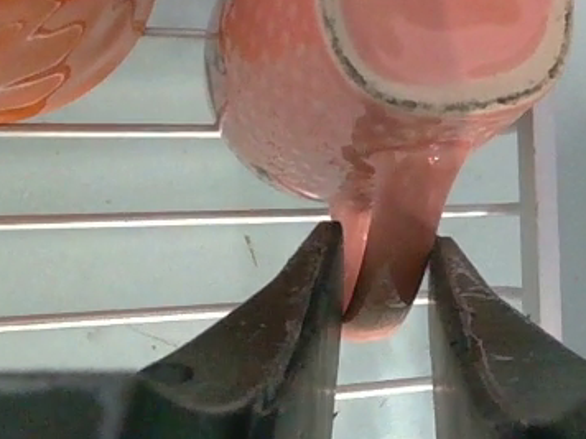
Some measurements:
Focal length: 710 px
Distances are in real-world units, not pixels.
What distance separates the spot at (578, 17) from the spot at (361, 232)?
Close to 17.4 centimeters.
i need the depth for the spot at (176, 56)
Depth: 22.8 centimeters.
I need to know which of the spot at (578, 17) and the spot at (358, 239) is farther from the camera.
The spot at (578, 17) is further away.
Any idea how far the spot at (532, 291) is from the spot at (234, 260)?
approx 9.5 centimeters
